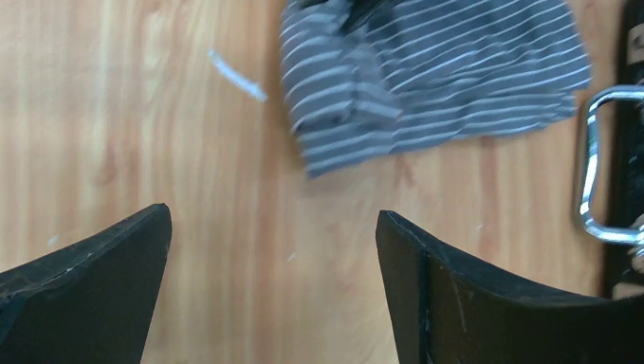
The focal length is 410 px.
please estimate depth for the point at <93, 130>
Approx. 6.0 inches.
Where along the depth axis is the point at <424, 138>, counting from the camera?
Approx. 8.7 inches.
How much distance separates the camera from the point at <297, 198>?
Approx. 7.6 inches.
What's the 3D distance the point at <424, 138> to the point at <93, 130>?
Approx. 6.3 inches.
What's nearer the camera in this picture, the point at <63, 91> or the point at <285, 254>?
The point at <63, 91>.
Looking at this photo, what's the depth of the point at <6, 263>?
Approx. 5.4 inches.
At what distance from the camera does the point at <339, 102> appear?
Approx. 6.2 inches.
